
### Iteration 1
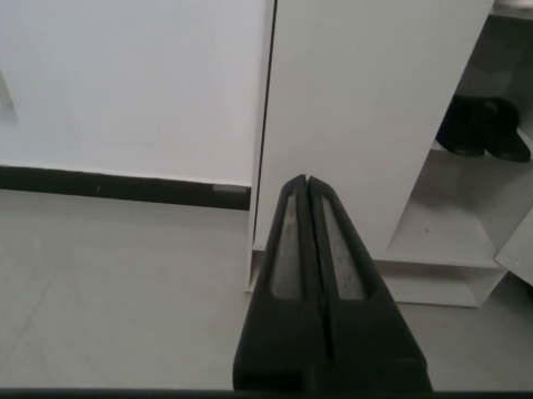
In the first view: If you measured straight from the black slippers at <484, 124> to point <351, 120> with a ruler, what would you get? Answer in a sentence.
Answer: The actual distance between the black slippers at <484, 124> and point <351, 120> is close to 254 millimetres.
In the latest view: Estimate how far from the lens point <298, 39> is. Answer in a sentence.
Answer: The camera sees point <298, 39> at a depth of 349 millimetres.

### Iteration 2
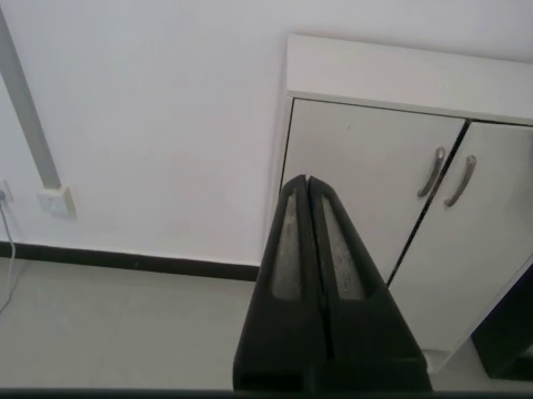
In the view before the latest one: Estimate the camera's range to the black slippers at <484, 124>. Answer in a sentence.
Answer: The black slippers at <484, 124> appear at a camera distance of 523 millimetres.
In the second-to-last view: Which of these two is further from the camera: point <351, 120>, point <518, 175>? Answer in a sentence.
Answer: Checking point <351, 120> against point <518, 175>, the farther from the camera turns out to be point <518, 175>.

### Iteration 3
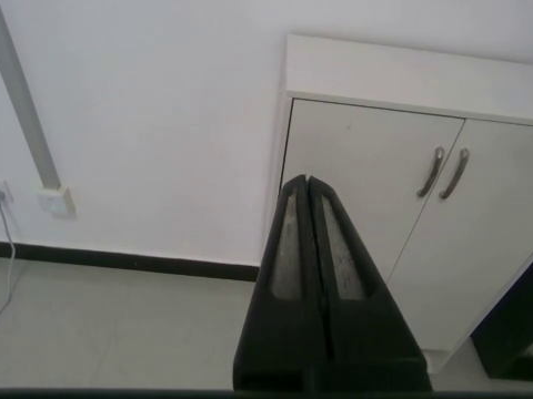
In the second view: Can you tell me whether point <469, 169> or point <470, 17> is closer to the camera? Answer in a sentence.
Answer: Comparing point <469, 169> and point <470, 17>, the smaller distance from the camera belongs to point <469, 169>.
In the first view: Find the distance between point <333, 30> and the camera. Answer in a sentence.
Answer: Point <333, 30> is at a depth of 346 millimetres.
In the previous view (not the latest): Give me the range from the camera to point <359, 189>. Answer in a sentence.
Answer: By my estimate, point <359, 189> is 481 millimetres from the camera.
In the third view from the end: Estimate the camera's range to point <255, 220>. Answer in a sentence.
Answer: Point <255, 220> has a depth from the camera of 501 millimetres.
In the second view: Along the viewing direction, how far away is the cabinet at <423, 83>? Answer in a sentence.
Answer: In camera coordinates, the cabinet at <423, 83> has a depth of 460 millimetres.
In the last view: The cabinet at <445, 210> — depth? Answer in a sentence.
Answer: The distance between the lens and the cabinet at <445, 210> is 506 millimetres.
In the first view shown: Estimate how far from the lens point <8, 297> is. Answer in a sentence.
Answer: The picture puts point <8, 297> at a depth of 591 millimetres.
